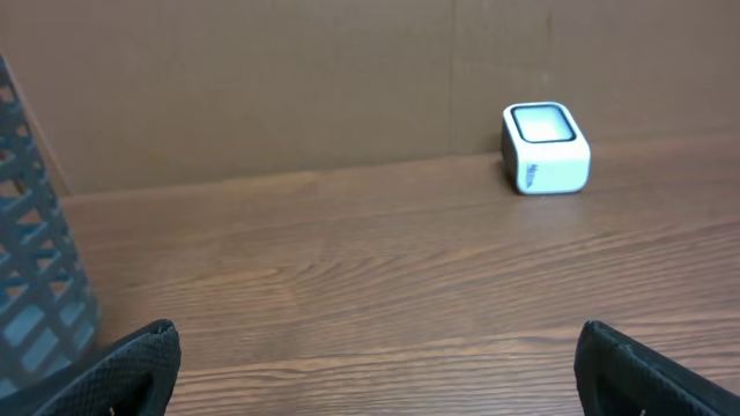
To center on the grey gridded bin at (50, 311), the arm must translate left.
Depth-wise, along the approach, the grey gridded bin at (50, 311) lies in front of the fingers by 12 centimetres.
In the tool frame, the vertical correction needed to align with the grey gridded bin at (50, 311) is 9 centimetres down.
